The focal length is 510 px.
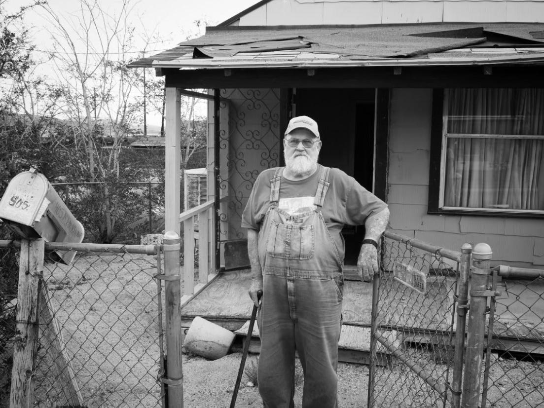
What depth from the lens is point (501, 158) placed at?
19.9ft

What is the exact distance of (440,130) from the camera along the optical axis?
6.06m

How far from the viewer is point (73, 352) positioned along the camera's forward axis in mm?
4578

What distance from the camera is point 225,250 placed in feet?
21.6

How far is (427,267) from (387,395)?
2560mm

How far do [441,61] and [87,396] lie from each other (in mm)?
3969

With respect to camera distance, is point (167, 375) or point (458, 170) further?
point (458, 170)

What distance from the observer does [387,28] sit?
6443 mm

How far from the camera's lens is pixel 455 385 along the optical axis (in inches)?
95.4

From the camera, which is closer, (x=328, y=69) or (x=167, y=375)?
(x=167, y=375)

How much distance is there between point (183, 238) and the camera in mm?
6857

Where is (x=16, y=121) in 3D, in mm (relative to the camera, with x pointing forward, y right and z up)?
(5234, -2633, 852)

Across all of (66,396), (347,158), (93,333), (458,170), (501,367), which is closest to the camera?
(66,396)

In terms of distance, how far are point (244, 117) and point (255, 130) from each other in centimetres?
23

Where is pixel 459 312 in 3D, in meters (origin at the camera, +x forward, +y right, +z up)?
(2.36, 0.88, -0.51)

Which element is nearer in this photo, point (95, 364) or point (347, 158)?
point (95, 364)

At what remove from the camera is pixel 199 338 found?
15.1 feet

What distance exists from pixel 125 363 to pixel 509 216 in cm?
454

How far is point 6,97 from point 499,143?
589 centimetres

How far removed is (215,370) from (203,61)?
2.79m

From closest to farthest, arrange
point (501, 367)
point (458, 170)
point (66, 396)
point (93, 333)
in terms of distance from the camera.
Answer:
point (66, 396), point (501, 367), point (93, 333), point (458, 170)

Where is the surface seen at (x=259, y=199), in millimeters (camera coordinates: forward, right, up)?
(2953, -75, 29)

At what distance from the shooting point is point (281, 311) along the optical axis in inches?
109
